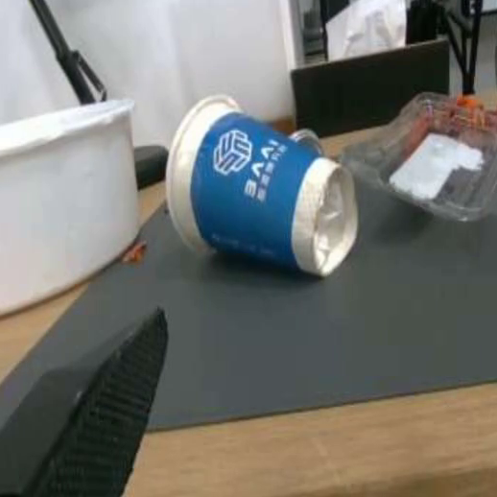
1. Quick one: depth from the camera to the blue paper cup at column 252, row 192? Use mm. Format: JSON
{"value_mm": 297}
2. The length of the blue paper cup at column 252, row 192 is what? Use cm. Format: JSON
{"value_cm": 13.0}
